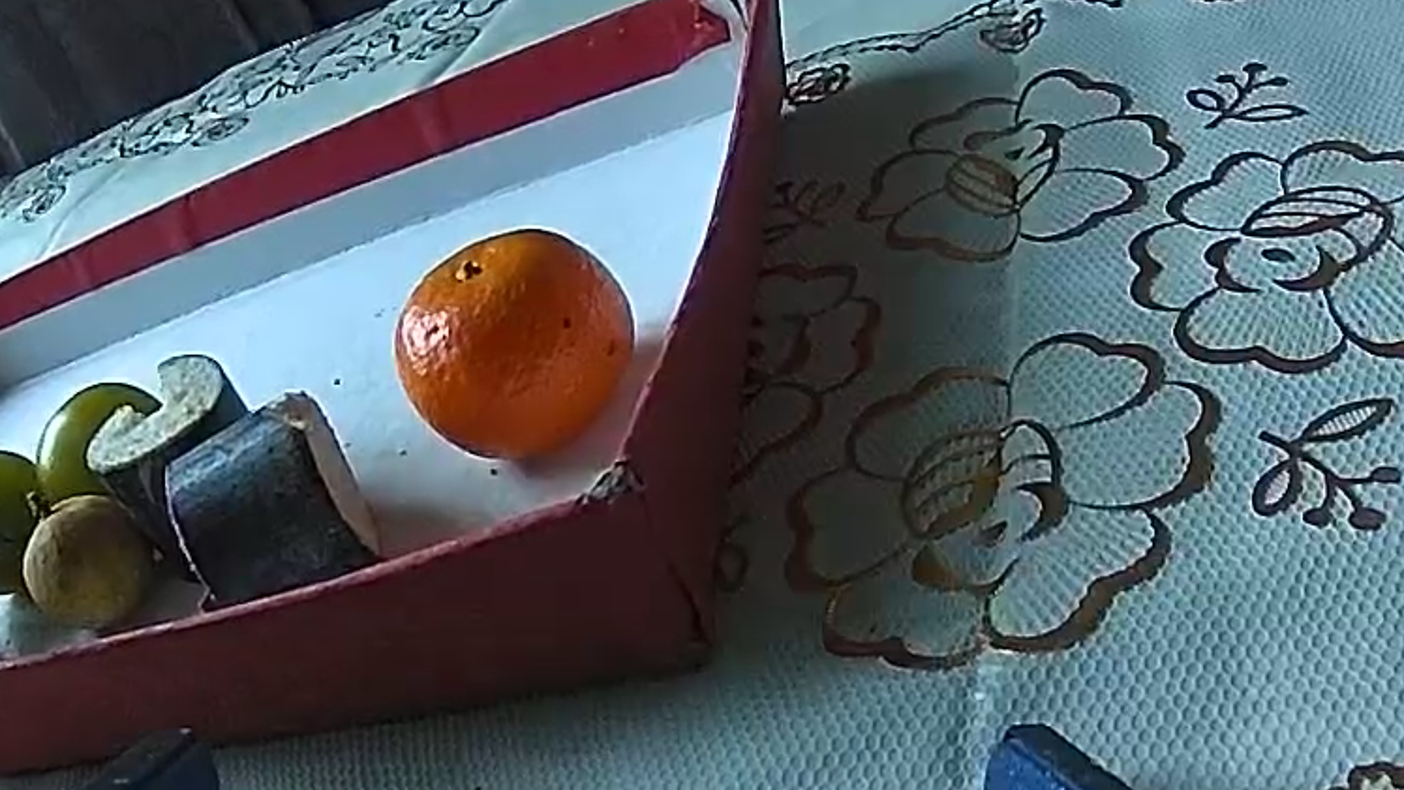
<question>In a copy of this image mirrored left-to-right, is the yellow-green fruit seen at 89,567 to the left or right of the orange seen at 517,338?</question>
<answer>Right.</answer>
<question>Suppose a caption reads 'the orange seen at 517,338 appears on the right side of the yellow-green fruit seen at 89,567'. Is the caption correct?</question>
<answer>Yes.</answer>
